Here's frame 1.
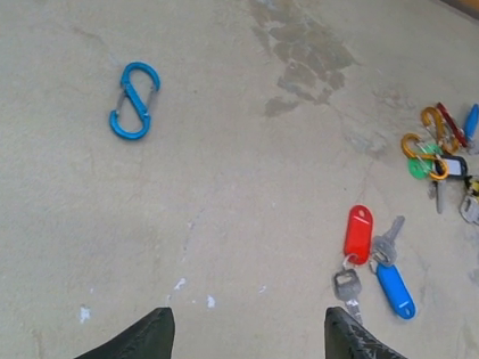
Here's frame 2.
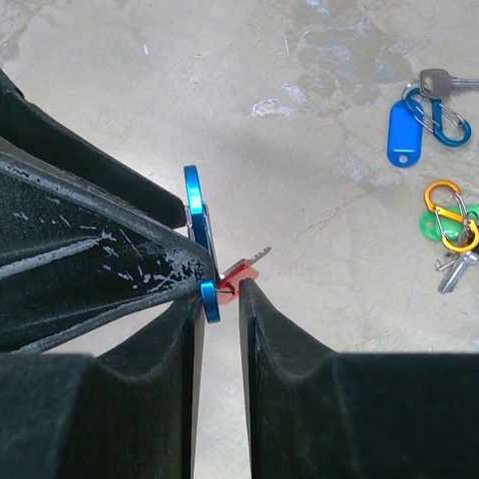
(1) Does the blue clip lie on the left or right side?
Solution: right
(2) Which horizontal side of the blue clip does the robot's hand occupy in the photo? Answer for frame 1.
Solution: right
